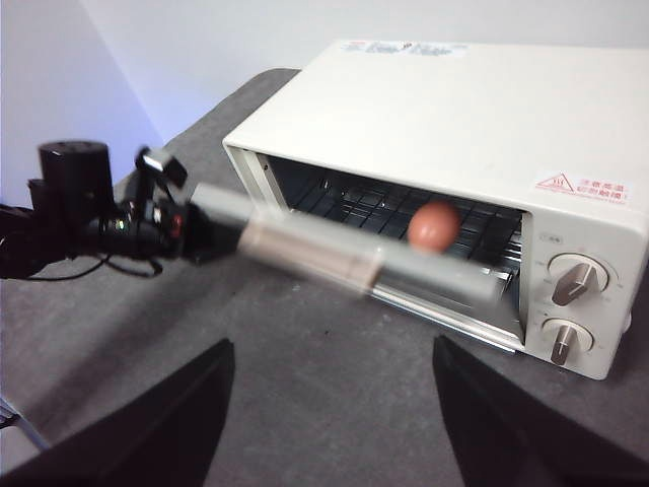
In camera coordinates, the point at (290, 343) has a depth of 506 mm.
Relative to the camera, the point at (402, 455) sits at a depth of 396 mm.
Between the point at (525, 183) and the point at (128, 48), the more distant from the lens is the point at (128, 48).
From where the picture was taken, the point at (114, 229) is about 430 mm away.
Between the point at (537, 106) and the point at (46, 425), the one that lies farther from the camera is the point at (46, 425).
